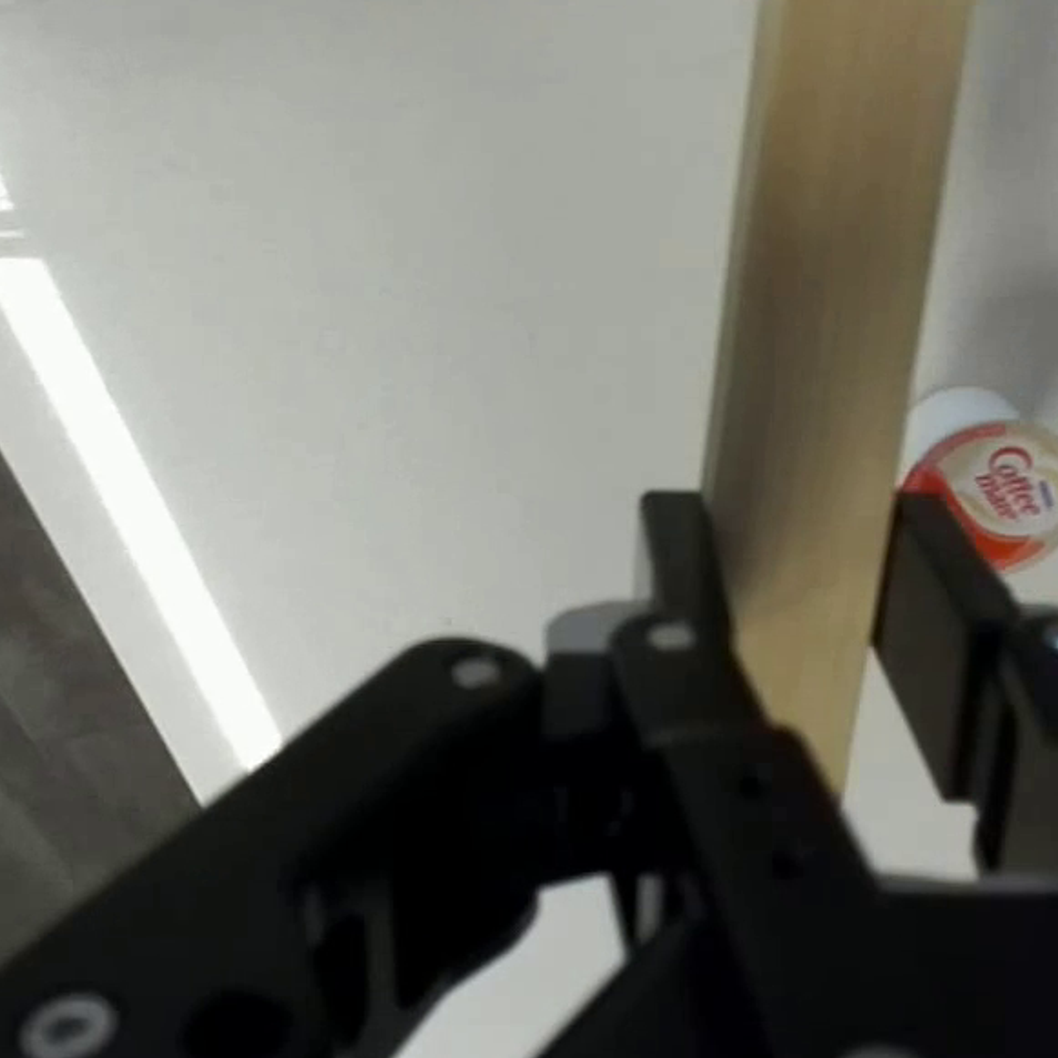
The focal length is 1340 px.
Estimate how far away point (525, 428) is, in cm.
28.9
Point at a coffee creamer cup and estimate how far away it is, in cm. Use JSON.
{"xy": [1007, 494], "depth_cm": 25.8}
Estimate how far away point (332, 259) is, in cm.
26.9
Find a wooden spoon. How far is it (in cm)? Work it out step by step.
Pixel: (856, 132)
Edges: (729, 271), (924, 297)
Size in the image = √((924 − 729)² + (297 − 271)²) = 197 px
Physical size ≈ 2.3 cm
Distance = focal length × physical size ÷ size in the image = 1340 × 2.3 ÷ 197 = 15.6 cm
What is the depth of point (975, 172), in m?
0.258
